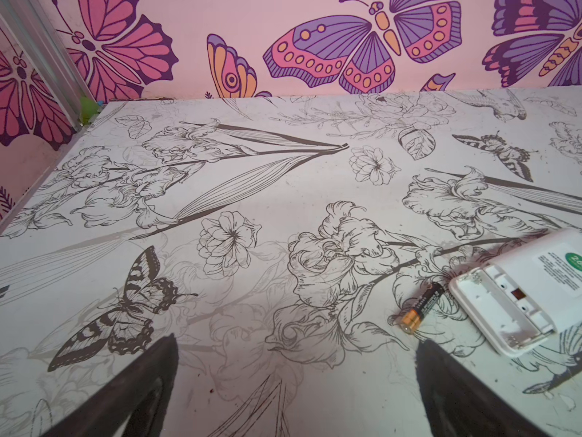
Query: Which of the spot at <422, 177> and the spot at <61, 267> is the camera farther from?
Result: The spot at <422, 177>
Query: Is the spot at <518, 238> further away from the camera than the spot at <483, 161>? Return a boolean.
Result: False
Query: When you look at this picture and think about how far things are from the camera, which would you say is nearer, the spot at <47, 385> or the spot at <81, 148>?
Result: The spot at <47, 385>
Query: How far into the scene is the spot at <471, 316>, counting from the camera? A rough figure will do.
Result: 170 mm
